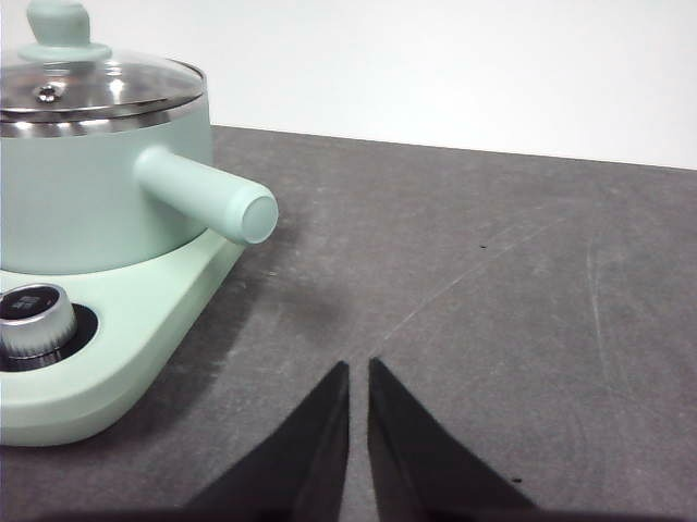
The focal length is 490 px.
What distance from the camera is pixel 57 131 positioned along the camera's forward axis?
24.3 cm

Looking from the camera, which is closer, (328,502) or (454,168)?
(328,502)

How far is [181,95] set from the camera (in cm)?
28.6

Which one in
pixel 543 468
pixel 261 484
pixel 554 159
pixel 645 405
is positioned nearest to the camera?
pixel 261 484

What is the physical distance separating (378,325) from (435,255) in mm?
118

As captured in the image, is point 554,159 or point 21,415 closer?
point 21,415

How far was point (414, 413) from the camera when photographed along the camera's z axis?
9.2 cm

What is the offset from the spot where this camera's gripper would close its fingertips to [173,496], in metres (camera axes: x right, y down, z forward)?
(-0.086, 0.080, 0.105)

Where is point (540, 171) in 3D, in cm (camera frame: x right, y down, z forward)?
(23.9, -11.5, 64.2)

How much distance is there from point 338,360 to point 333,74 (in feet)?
1.616

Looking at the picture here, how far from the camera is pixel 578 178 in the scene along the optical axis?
24.61 inches

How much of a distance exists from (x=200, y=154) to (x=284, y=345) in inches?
5.25

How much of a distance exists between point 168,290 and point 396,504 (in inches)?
8.69

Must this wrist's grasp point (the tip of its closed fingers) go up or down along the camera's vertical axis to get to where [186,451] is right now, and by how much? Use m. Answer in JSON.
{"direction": "down", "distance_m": 0.068}

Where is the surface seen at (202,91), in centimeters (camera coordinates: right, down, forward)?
(-9.7, -10.5, 30.8)

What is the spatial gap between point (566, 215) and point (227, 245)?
369mm

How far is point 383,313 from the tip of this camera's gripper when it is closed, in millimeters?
236

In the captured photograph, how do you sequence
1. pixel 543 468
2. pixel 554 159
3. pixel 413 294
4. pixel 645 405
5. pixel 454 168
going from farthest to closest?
pixel 554 159 → pixel 454 168 → pixel 413 294 → pixel 645 405 → pixel 543 468

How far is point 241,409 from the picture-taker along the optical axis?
10.79 inches

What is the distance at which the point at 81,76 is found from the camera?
266 mm

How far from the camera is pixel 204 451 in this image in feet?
0.818

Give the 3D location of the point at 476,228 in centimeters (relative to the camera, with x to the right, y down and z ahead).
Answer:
(11.8, -3.0, 48.7)

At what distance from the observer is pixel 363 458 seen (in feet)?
0.826

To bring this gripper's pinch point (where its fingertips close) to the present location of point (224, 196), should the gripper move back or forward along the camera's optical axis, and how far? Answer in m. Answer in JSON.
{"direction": "forward", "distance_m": 0.111}

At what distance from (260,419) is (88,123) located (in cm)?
17.8

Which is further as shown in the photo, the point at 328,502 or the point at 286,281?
the point at 286,281

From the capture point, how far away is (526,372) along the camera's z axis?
314 millimetres
